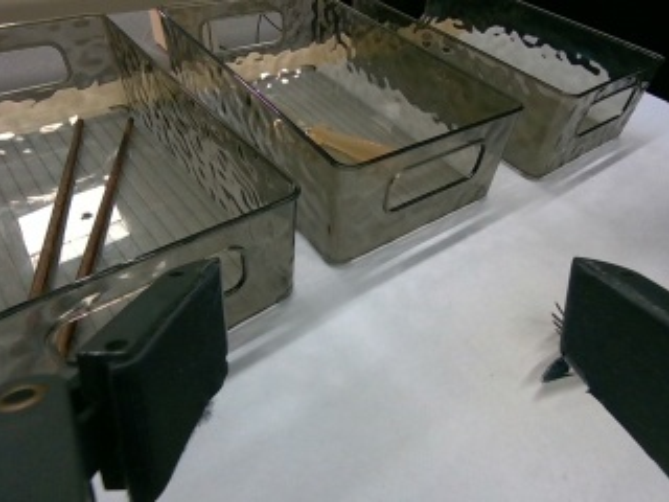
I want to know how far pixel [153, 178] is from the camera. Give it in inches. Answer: 13.1 inches.
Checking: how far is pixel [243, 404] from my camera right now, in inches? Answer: 8.6 inches.
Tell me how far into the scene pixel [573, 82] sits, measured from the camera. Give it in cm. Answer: 44.9 centimeters.
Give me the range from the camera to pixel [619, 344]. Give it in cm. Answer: 7.5 centimeters.
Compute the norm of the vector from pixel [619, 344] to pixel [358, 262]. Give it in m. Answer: 0.219 meters.
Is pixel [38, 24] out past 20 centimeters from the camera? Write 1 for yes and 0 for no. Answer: 1
